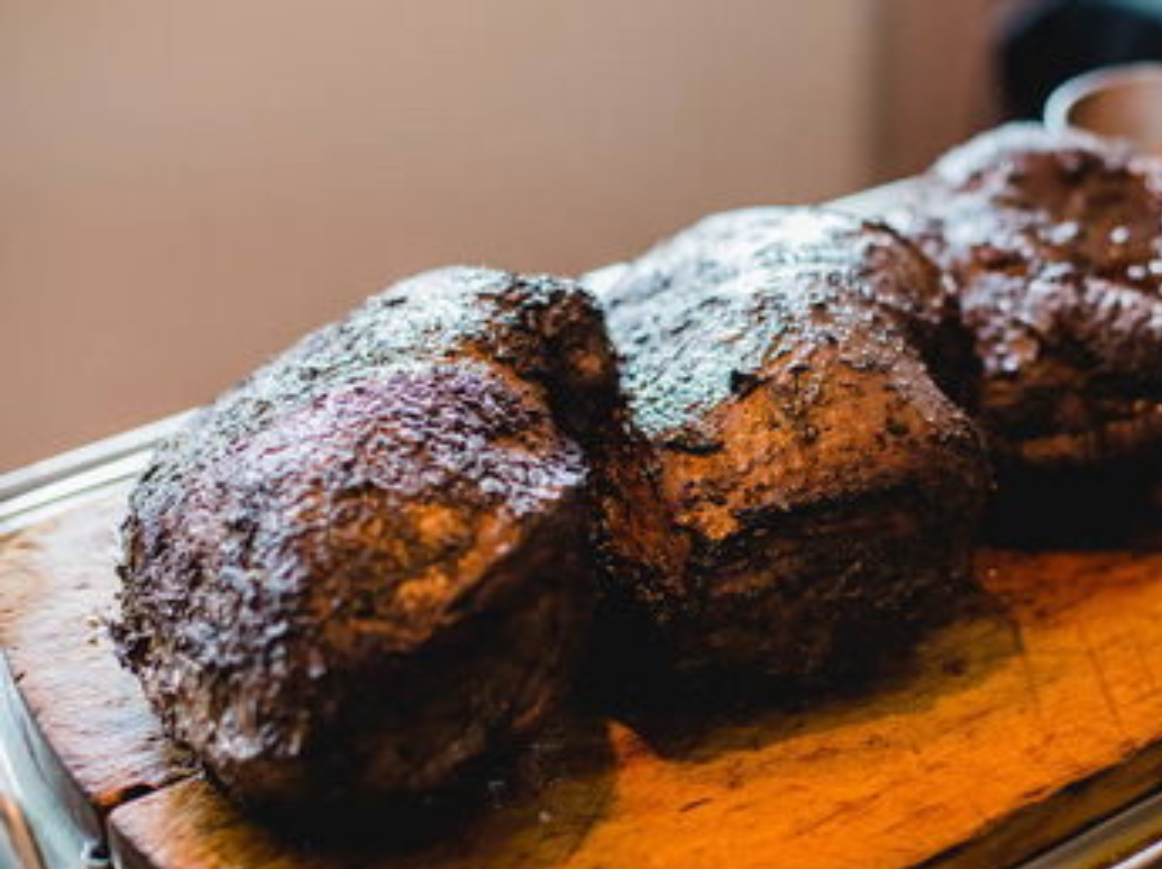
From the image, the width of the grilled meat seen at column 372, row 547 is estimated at 6.7 inches.
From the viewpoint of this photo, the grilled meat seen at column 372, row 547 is 23.1 inches away.
